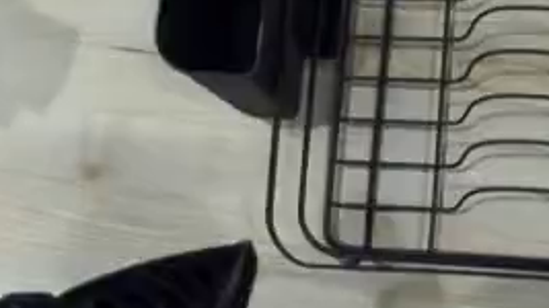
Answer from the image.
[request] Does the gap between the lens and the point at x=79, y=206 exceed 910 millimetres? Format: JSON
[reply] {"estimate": false}
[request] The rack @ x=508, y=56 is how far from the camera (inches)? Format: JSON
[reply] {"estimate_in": 18.6}
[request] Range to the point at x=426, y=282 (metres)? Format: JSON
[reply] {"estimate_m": 0.455}
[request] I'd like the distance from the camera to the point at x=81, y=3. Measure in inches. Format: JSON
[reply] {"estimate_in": 21.3}
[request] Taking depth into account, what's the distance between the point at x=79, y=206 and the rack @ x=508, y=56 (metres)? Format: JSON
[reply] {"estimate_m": 0.293}
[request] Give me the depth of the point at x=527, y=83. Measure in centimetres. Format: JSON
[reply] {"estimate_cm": 46.7}
